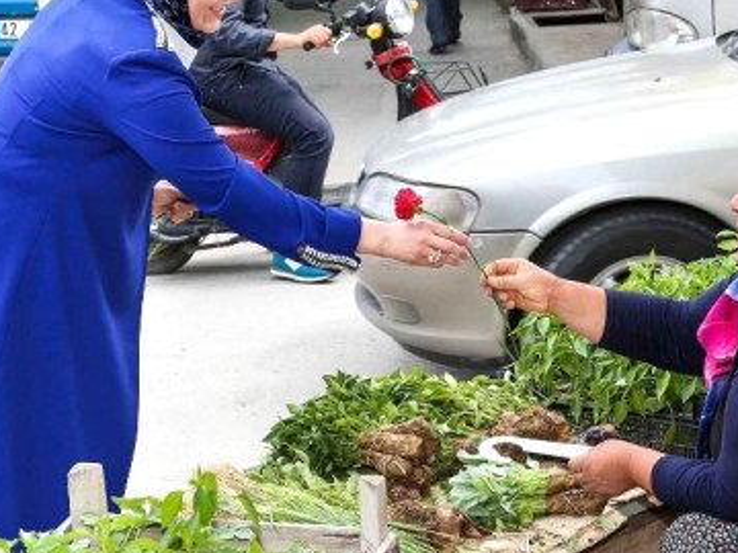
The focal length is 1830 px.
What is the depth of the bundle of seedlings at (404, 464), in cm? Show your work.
Opposite edges: (357, 448), (442, 448)
Physical size ≈ 19.5 cm
Size in pixels = 442 − 357 = 85 px
Depth = focal length × physical size ÷ size in pixels = 1830 × 19.5 ÷ 85 = 419.8 cm
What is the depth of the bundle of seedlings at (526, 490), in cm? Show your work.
Opposite edges: (445, 490), (603, 508)
Physical size ≈ 36.5 cm
Size in pixels = √((603 − 445)² + (508 − 490)²) = 159 px
Depth = focal length × physical size ÷ size in pixels = 1830 × 36.5 ÷ 159 = 420.1 cm
